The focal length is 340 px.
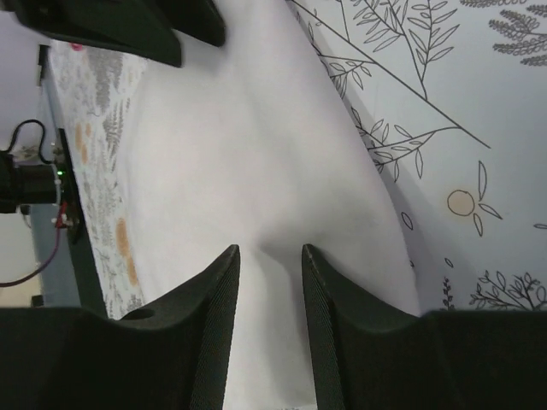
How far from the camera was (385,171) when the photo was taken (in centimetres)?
12.5

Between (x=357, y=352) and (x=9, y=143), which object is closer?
(x=357, y=352)

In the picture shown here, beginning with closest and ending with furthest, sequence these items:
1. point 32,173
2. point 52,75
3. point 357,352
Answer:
point 357,352 < point 32,173 < point 52,75

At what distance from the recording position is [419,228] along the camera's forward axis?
0.12 meters

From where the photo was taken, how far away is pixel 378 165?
0.417ft

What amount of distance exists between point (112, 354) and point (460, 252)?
0.339ft

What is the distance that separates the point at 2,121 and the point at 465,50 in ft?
3.01

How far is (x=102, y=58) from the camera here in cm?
37.2

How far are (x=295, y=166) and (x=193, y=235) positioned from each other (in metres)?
0.09

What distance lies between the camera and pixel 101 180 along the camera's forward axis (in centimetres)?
39.8

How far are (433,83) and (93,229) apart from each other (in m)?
0.44

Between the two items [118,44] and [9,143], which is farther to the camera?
[9,143]

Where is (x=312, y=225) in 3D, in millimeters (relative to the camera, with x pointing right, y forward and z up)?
(16, 142, -7)

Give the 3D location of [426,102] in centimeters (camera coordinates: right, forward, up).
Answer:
(5.1, 11.2, 3.6)

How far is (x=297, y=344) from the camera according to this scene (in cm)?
15.2

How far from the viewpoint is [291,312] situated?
154mm

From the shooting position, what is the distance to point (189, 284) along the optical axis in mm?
98
